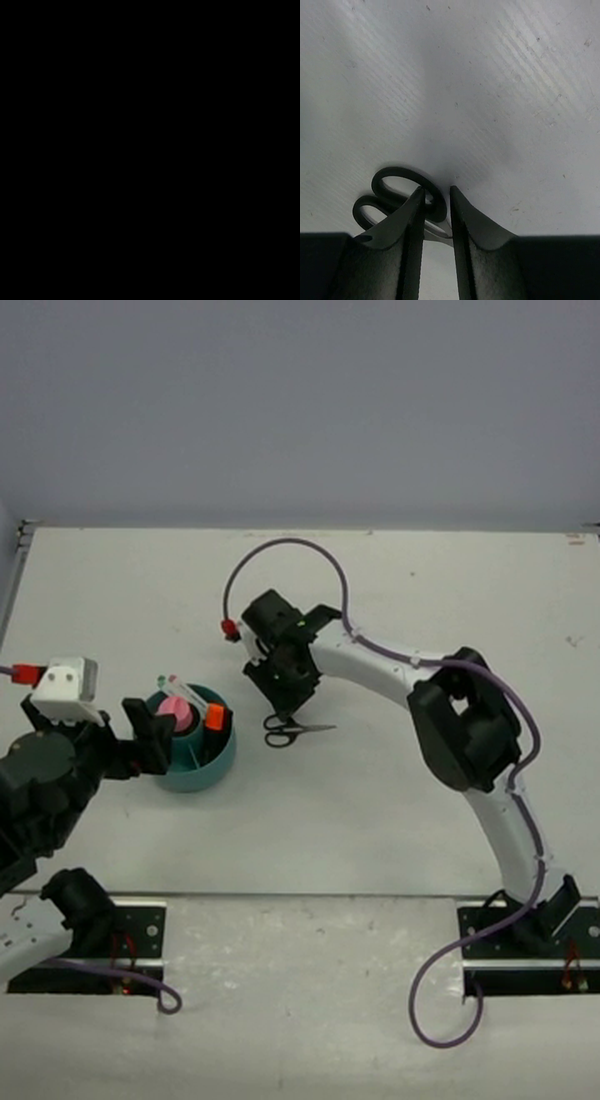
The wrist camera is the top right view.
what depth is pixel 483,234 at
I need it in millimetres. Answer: 75
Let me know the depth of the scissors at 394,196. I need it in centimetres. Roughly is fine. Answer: 15
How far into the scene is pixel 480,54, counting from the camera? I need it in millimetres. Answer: 113
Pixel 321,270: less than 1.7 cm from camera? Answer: No.
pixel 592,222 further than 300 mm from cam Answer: No.
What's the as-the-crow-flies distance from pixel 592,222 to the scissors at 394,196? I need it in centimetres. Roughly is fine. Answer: 13
